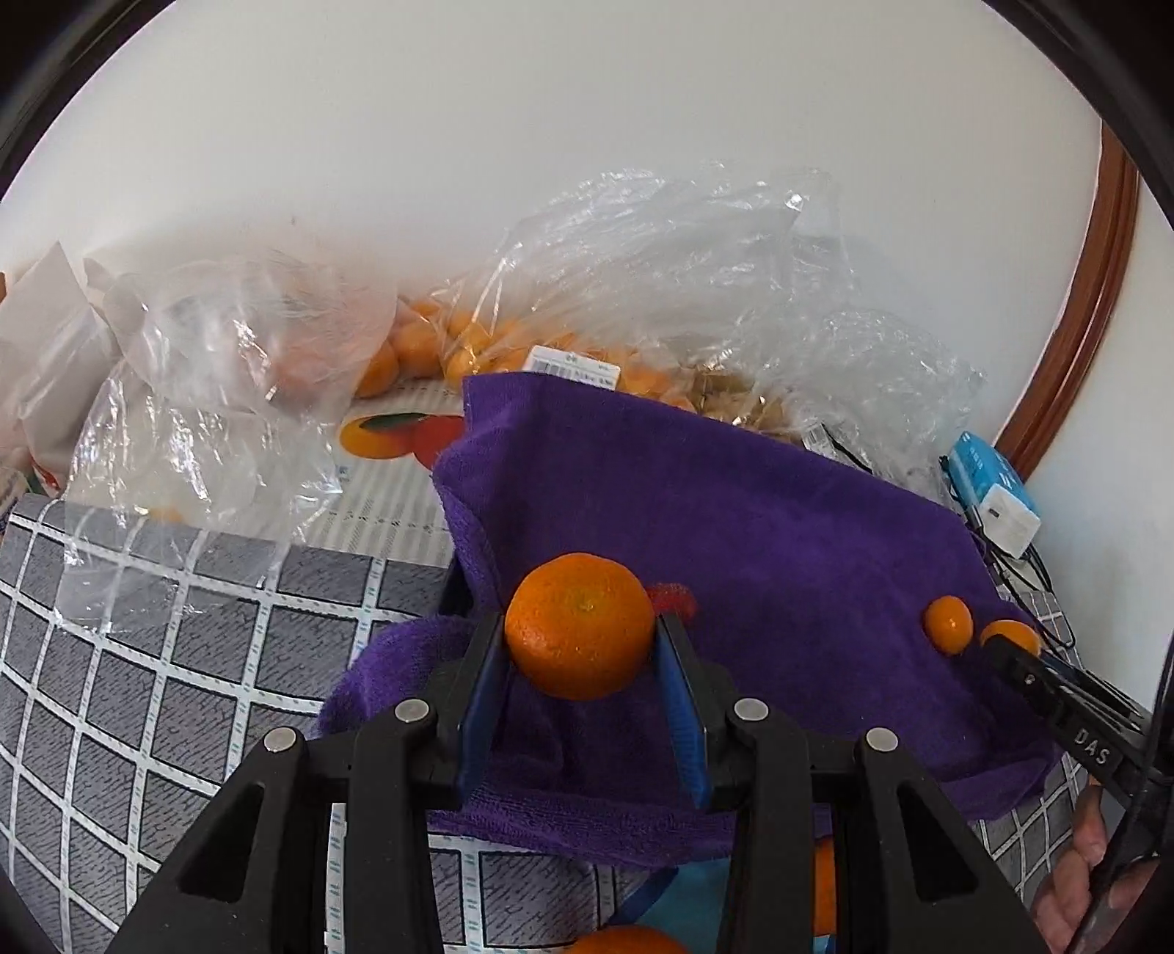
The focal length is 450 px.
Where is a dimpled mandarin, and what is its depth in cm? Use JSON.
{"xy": [579, 625], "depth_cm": 10.2}
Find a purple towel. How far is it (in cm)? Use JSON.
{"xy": [771, 528], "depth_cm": 23.8}
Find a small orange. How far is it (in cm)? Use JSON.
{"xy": [948, 624], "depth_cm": 18.7}
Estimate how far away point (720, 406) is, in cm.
28.6
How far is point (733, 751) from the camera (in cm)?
6.7
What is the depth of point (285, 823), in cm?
4.3
